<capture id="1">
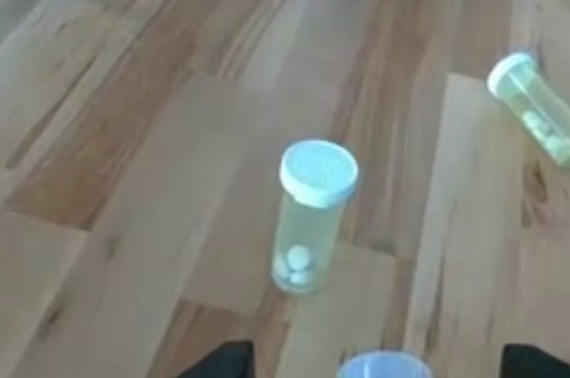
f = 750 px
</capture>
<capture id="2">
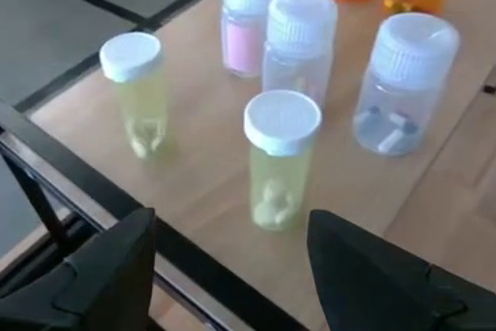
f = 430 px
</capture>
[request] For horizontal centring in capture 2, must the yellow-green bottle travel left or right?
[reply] Right
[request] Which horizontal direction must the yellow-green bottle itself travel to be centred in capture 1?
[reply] Left
